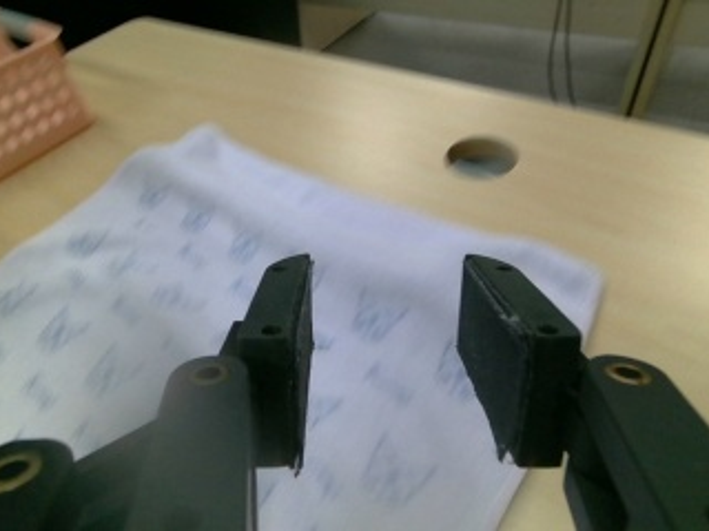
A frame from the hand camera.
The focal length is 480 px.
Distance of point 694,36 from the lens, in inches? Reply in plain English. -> The camera is separated from point 694,36 by 44.8in.
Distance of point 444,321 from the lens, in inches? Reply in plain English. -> The camera is separated from point 444,321 by 10.0in.
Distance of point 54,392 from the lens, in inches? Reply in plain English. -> The camera is separated from point 54,392 by 10.1in.
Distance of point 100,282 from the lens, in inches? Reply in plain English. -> The camera is separated from point 100,282 by 12.2in.
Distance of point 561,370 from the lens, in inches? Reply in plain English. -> The camera is separated from point 561,370 by 2.9in.
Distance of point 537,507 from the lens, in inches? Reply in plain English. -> The camera is separated from point 537,507 by 7.5in.
